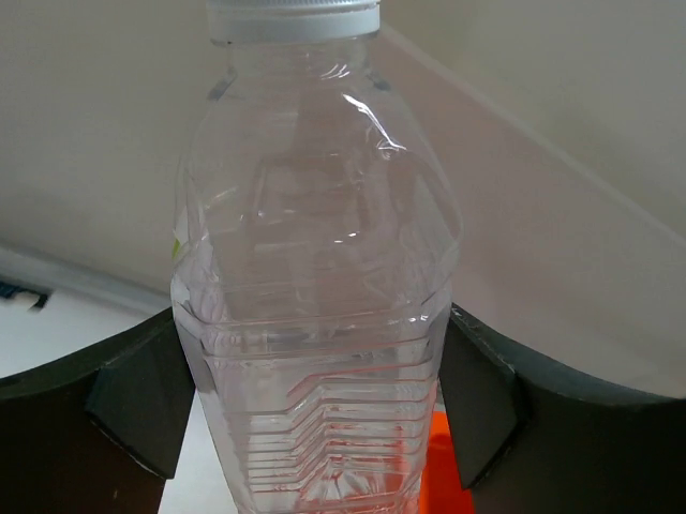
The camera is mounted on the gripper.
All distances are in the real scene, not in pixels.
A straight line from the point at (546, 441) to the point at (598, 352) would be 860 mm long.
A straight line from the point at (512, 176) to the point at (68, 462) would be 503 mm long.
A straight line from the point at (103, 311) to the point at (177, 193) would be 222 mm long.
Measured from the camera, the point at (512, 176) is 486 mm away.
